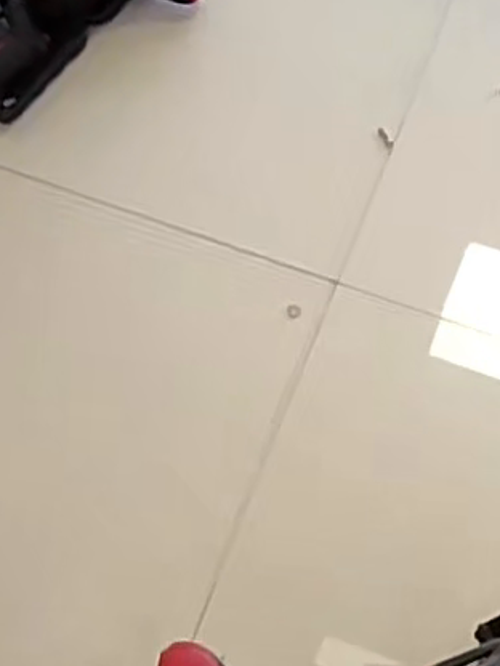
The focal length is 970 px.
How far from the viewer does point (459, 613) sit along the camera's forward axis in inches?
46.35

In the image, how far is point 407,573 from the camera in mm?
1205

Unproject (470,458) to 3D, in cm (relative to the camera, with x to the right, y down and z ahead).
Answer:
(28.5, 16.3, 122.3)

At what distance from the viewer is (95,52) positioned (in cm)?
144.2

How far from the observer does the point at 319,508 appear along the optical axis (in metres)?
1.226

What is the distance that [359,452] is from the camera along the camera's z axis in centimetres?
124.5

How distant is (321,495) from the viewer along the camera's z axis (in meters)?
1.229

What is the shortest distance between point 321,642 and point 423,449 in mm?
283

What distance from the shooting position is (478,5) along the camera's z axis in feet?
4.441

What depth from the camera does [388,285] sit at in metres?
1.278

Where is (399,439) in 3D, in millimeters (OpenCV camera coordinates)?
(196, 141, 1248)

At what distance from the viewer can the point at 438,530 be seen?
1.216 m

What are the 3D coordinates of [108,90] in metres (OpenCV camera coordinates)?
(-0.193, -0.330, 1.424)
